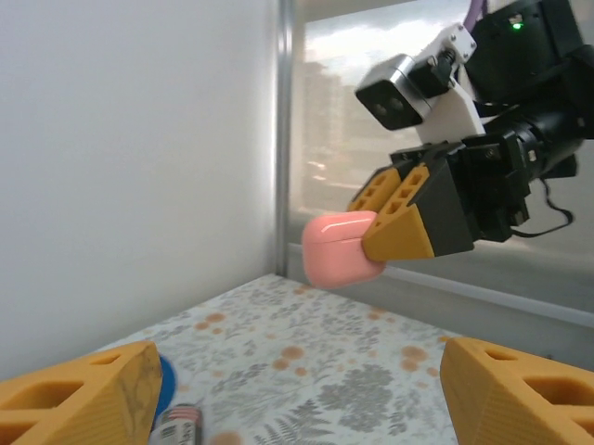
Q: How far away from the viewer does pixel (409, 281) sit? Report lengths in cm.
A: 88.7 centimeters.
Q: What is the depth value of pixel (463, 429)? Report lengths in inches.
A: 3.3 inches.
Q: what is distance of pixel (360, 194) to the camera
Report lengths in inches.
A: 10.6 inches.
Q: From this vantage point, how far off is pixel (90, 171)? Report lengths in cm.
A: 62.9 centimeters.
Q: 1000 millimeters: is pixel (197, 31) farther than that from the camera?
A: No.
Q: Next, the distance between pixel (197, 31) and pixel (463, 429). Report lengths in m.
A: 0.834 meters.
